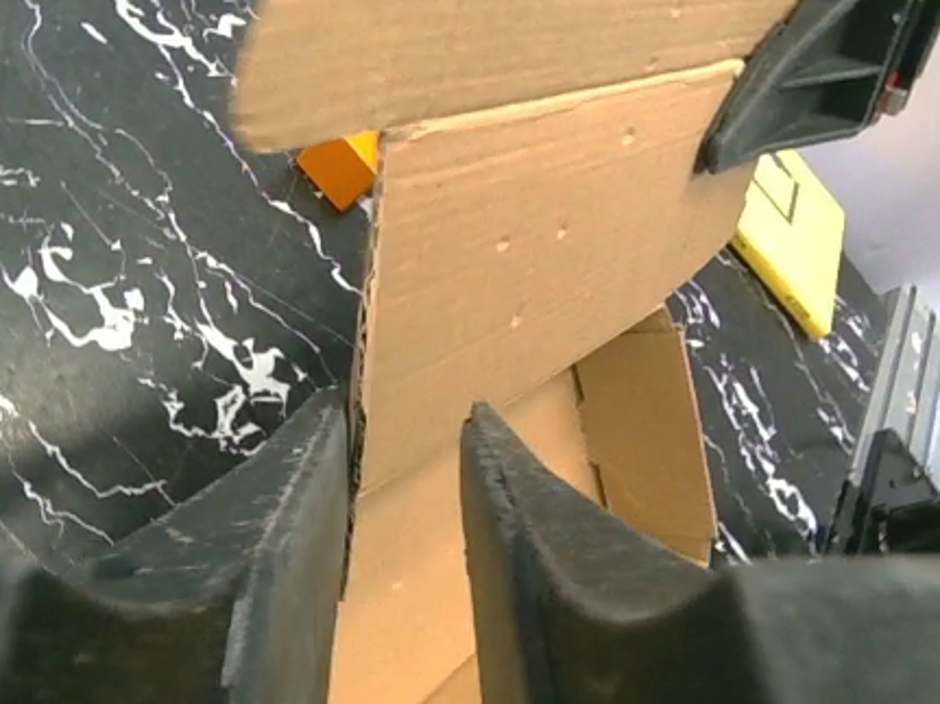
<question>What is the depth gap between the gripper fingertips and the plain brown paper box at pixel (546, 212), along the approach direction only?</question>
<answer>about 2.8 inches</answer>
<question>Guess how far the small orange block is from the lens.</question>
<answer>about 13.3 inches</answer>
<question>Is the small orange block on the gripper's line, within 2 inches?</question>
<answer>no</answer>
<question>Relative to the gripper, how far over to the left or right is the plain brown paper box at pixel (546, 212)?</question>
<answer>right: 1.3 inches</answer>
